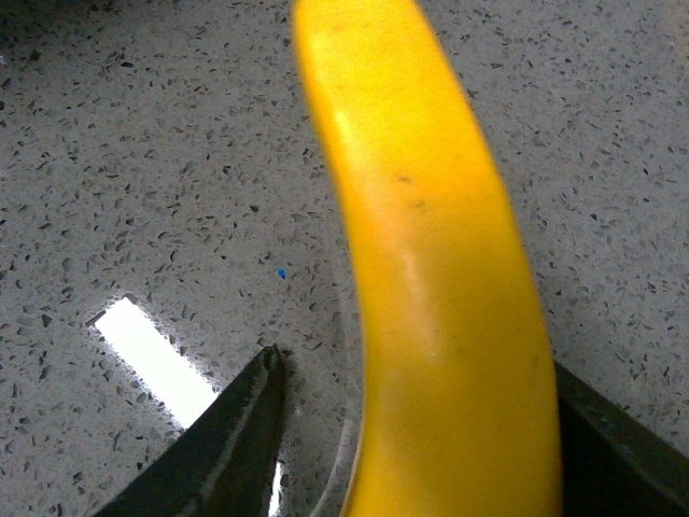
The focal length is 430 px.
lens-to-surface at <449, 97> distance:
8.3 cm
range to the surface at <143, 221>:
11.1 cm
the banana seen at <441, 270> camera depth:
7.2 cm
the surface at <660, 172> / the surface at <143, 221> distance:
14.4 cm
viewer distance to the surface at <488, 308>:
7.1 cm
direct distance the banana seen at <441, 270>–the surface at <266, 344>:
5.1 cm
